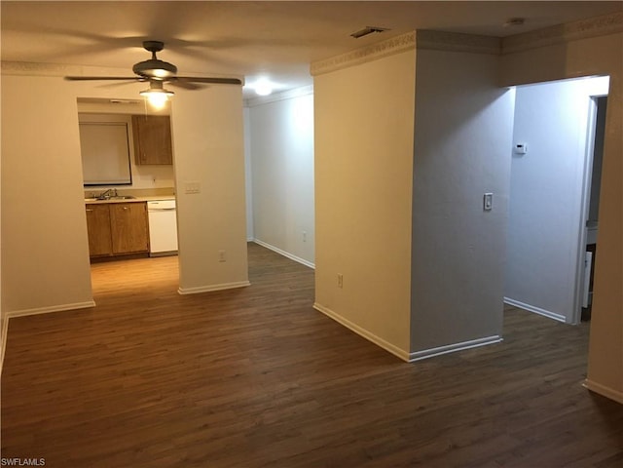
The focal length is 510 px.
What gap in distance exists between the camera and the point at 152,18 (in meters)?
2.98

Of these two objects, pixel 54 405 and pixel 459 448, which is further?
pixel 54 405

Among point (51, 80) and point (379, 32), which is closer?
point (379, 32)

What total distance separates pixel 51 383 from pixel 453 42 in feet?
11.8

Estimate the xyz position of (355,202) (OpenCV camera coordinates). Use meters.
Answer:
(0.37, -0.26, 4.26)

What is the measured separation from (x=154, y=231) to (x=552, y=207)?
522cm

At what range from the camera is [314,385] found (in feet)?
11.3

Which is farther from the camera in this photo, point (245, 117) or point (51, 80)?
point (245, 117)

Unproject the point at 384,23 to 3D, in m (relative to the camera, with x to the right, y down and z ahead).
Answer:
(0.45, -1.30, 3.17)

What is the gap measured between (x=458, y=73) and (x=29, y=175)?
3.87 metres

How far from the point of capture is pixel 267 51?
160 inches

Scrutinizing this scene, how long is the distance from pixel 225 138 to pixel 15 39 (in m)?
2.32

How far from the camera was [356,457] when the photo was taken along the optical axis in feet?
8.63

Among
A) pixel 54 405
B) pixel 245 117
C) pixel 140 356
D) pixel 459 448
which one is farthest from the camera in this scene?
pixel 245 117

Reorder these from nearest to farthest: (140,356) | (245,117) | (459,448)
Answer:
1. (459,448)
2. (140,356)
3. (245,117)

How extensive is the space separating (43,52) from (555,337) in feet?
15.5

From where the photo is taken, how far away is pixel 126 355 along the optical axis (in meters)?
3.97

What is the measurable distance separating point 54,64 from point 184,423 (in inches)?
139

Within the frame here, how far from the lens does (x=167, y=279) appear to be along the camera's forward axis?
6270mm

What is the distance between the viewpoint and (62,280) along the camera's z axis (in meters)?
5.05

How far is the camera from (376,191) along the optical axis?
397cm

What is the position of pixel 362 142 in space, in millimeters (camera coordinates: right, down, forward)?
(405, -722, 4070)

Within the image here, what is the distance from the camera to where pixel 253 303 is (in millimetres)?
5242
